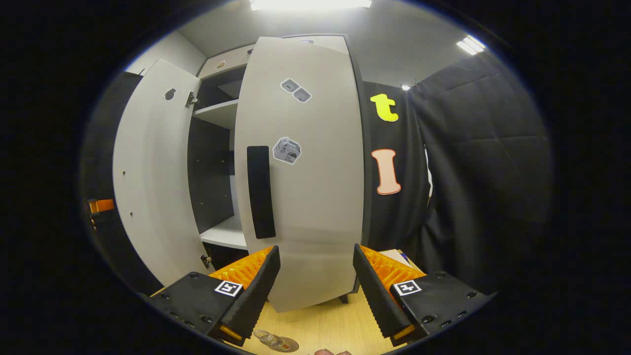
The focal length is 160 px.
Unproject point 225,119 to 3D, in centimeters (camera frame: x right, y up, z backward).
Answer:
(-32.2, 24.4, -44.2)

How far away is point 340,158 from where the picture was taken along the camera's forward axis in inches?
12.43

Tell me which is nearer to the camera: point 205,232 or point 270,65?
point 270,65

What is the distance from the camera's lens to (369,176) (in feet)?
1.078

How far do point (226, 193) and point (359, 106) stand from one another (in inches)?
23.28

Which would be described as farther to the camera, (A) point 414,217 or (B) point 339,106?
(A) point 414,217

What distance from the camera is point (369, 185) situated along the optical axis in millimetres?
330

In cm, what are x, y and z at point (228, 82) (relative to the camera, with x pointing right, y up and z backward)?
(-32.3, 40.7, -39.5)

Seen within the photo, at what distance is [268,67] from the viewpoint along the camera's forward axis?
265 mm

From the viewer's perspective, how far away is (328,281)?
348 mm

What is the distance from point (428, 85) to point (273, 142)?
1.140 m

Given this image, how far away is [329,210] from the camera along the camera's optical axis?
32.4 cm

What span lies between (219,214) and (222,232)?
0.121 m

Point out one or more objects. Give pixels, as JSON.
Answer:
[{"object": "dark round coaster", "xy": [290, 344]}, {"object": "clear bottle", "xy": [268, 338]}]

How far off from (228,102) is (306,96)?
229 mm

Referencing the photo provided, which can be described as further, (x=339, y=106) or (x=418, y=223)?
(x=418, y=223)

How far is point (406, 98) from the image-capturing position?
3.081 ft

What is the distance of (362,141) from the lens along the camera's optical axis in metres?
0.316
